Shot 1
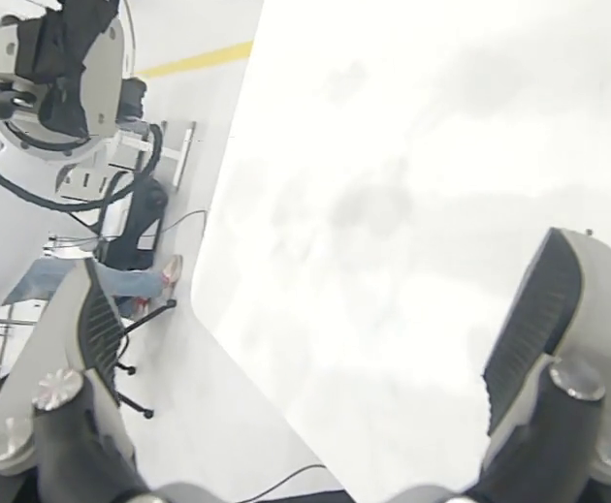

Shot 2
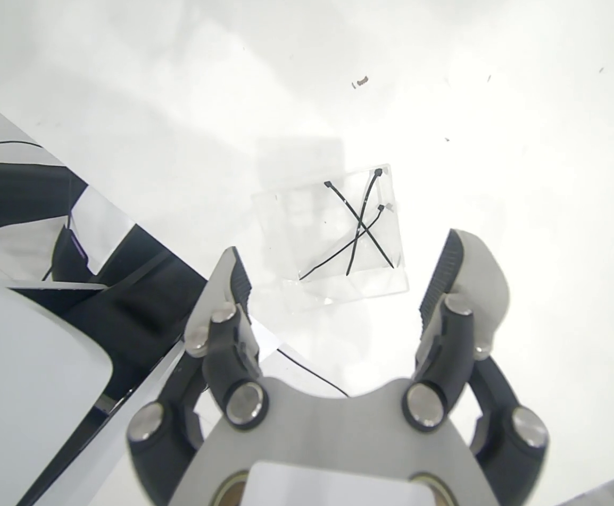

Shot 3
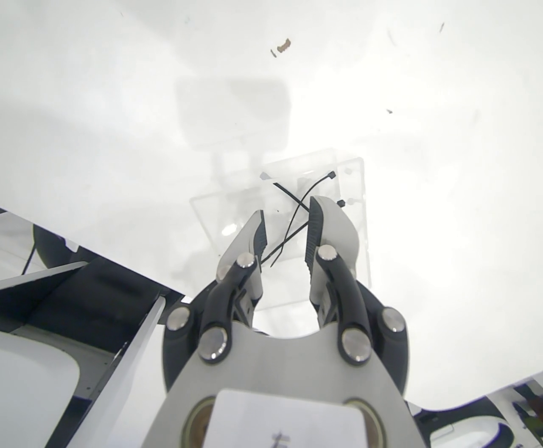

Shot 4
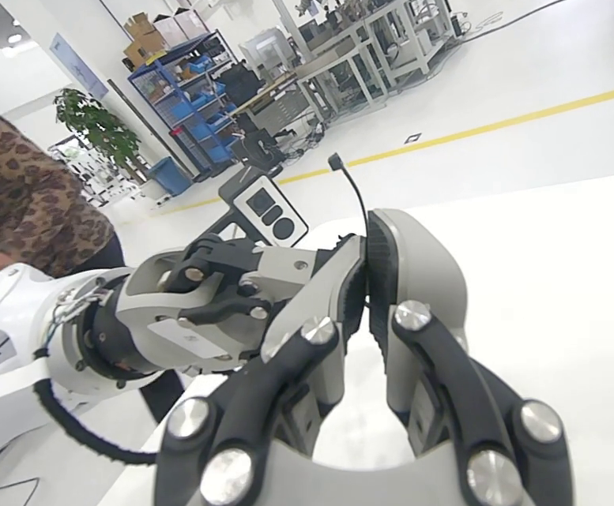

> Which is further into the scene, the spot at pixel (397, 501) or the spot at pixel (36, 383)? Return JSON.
{"estimate": "spot at pixel (36, 383)"}
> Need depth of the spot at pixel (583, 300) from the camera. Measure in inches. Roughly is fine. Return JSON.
{"estimate_in": 11}
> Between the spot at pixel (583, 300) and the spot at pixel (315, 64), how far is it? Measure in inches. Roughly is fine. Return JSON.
{"estimate_in": 151}
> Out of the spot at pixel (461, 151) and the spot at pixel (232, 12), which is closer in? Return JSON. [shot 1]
{"estimate": "spot at pixel (461, 151)"}
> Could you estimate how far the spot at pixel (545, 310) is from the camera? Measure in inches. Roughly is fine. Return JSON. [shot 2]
{"estimate_in": 8}
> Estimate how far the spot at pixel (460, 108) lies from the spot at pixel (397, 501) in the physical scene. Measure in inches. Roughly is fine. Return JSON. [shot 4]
{"estimate_in": 112}
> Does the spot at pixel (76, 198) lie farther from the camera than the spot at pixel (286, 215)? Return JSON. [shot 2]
{"estimate": true}
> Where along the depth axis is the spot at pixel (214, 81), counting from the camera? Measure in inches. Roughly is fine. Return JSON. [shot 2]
{"estimate_in": 7}
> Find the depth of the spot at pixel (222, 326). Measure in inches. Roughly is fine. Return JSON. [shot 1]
{"estimate_in": 20}
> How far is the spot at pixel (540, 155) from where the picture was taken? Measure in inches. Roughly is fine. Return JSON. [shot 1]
{"estimate_in": 9}
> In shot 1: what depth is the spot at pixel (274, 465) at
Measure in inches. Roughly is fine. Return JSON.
{"estimate_in": 62}
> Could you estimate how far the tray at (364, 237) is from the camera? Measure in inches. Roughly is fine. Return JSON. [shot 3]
{"estimate_in": 6}
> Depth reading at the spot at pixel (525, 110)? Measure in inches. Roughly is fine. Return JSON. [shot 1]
{"estimate_in": 9}
